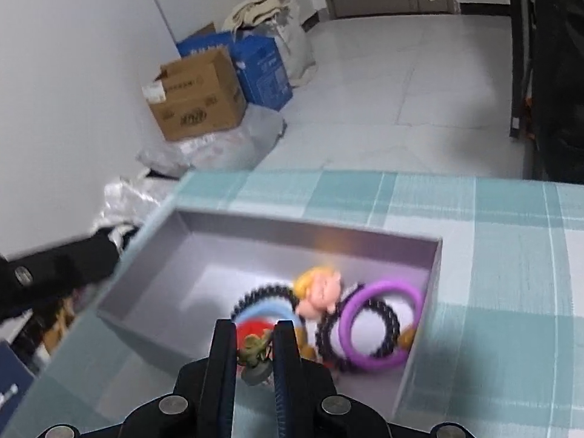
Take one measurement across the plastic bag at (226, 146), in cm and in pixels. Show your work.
Physical size: about 43.8 cm
Opposite edges: (162, 174), (284, 122)
Size in pixels = sqrt((284 - 162)^2 + (174 - 122)^2) = 133 px
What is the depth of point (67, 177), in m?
0.980
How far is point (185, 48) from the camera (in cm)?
124.0
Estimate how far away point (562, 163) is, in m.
0.345
